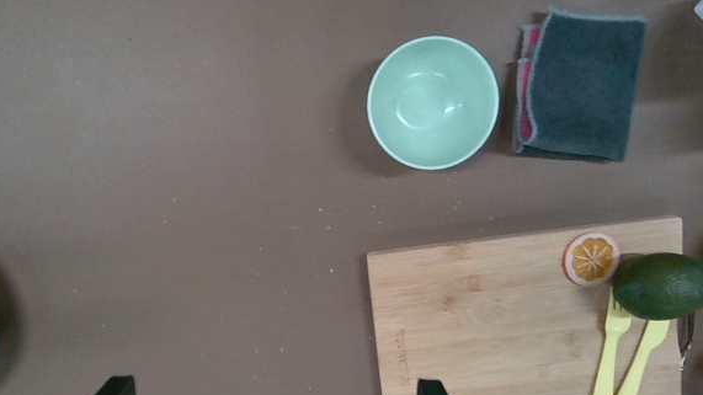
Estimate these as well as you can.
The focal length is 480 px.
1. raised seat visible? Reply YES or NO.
NO
2. Can you see the avocado? Reply YES or NO.
YES
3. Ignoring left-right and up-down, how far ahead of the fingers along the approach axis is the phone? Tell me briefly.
No phone in view, so I can't say.
